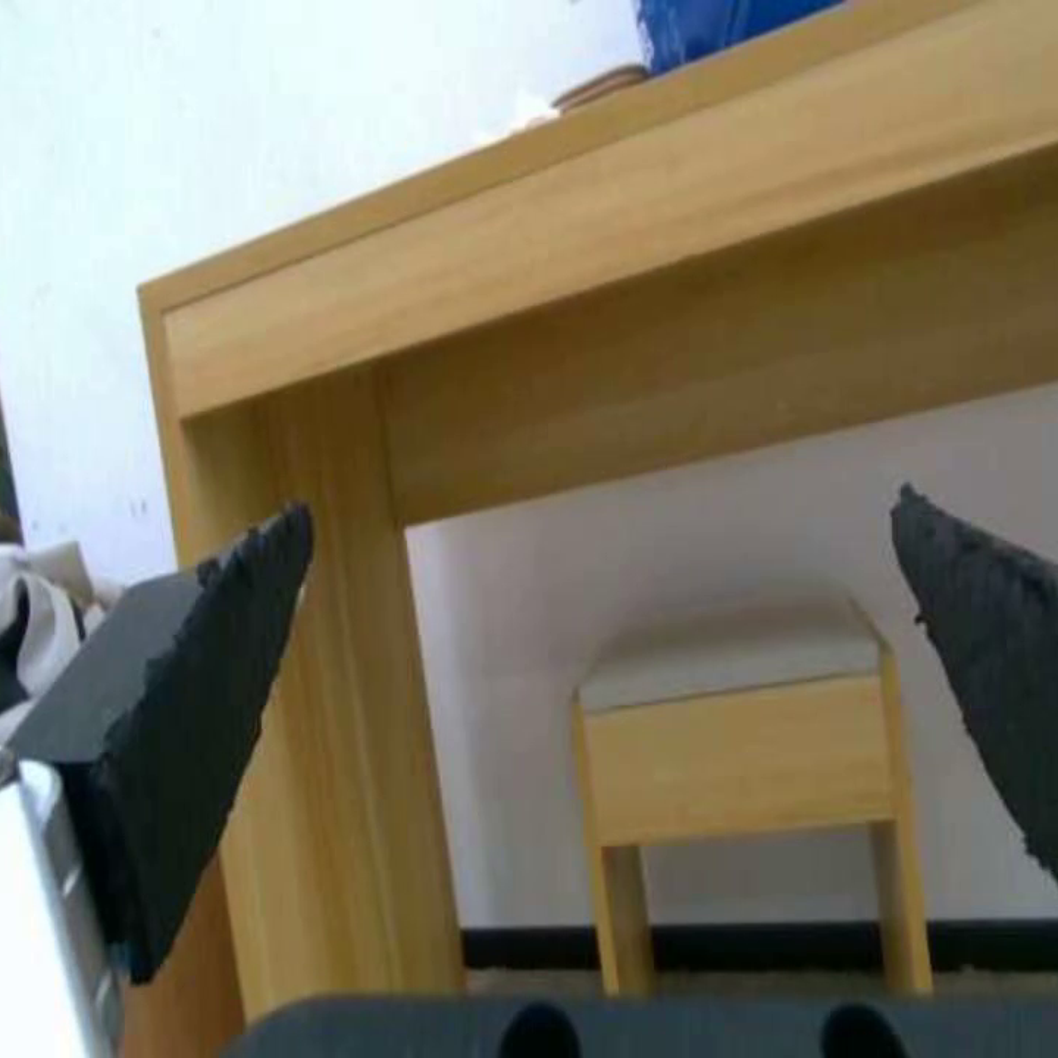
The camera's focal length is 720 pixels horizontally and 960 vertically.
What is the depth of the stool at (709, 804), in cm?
72.2
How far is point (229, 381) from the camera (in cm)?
66.8
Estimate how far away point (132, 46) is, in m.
1.240
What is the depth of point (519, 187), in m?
0.576
